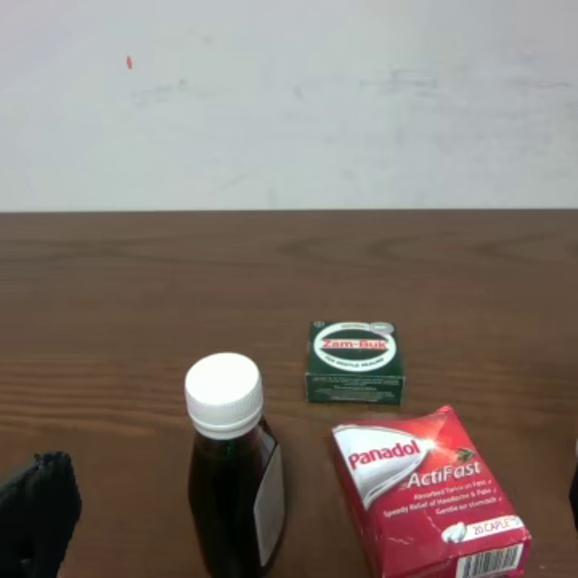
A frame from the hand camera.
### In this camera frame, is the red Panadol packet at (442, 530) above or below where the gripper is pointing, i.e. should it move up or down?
down

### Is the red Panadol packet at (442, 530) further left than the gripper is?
no

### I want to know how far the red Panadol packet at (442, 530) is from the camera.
22.7 cm

